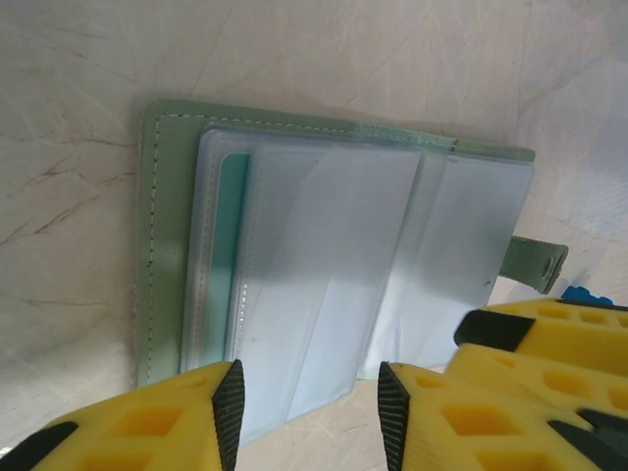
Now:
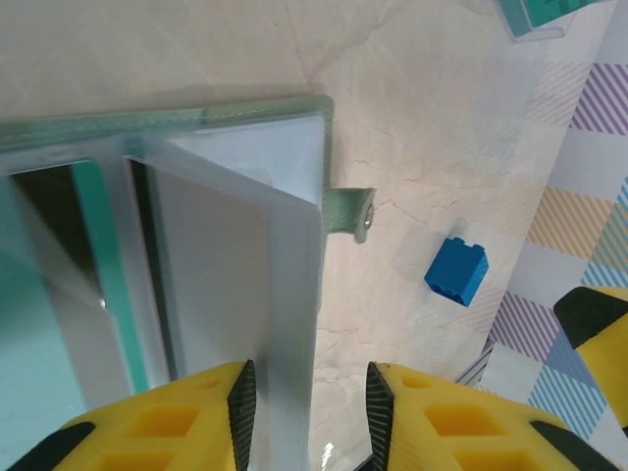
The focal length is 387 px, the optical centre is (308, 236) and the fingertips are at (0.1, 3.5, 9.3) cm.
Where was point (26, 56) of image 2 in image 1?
[370, 70]
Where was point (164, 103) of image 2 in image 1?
[429, 117]
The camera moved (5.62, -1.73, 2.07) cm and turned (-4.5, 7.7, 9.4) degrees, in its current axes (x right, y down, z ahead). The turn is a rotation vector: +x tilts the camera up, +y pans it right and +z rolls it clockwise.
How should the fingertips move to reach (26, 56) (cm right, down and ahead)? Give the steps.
Match in image 1: (370, 70)
Lens distortion: small
Corrected for the turn = (370, 70) rotated by (4.5, -7.7, -9.4) degrees = (288, 30)
Disparity in x = 288 − 26 = 262 px
Pixels from centre = 288 − 308 = -20 px
Depth = (focal length × move right − pixels from centre × move ahead) / disparity = (387 × 5.62 − (-20) × 2.07) / 262 = (2174.94 − (-41.4)) / 262 = 2216.34 / 262 = 8.5 cm
Right of the camera = (x − centre x) × depth / focal length = (26 − 308) × 8.5 / 387 = -6.2 cm
Down from the camera = (y − centre y) × depth / focal length = (56 − 236) × 8.5 / 387 = -4.0 cm
Offset = (right, down, depth) − fingertips = (-6.2, -4.0, 8.5) − (0.1, 3.5, 9.3) = (-6.3, -7.5, -0.8) cm
Would closing now pinch that exact spot? no
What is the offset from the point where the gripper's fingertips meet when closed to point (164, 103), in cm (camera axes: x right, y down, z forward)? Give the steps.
Match in image 1: (429, 117)
Lens distortion: small
Corrected for the turn = (429, 117) rotated by (4.5, -7.7, -9.4) degrees = (353, 73)
Disparity in x = 353 − 164 = 189 px
Pixels from centre = 353 − 308 = 45 px
Depth = (focal length × move right − pixels from centre × move ahead) / disparity = (387 × 5.62 − 45 × 2.07) / 189 = (2174.94 − 93.15) / 189 = 2081.79 / 189 = 11.0 cm
Right of the camera = (x − centre x) × depth / focal length = (164 − 308) × 11.0 / 387 = -4.1 cm
Down from the camera = (y − centre y) × depth / focal length = (103 − 236) × 11.0 / 387 = -3.8 cm
Offset = (right, down, depth) − fingertips = (-4.1, -3.8, 11.0) − (0.1, 3.5, 9.3) = (-4.2, -7.3, 1.7) cm
Would closing now pinch that exact spot? no
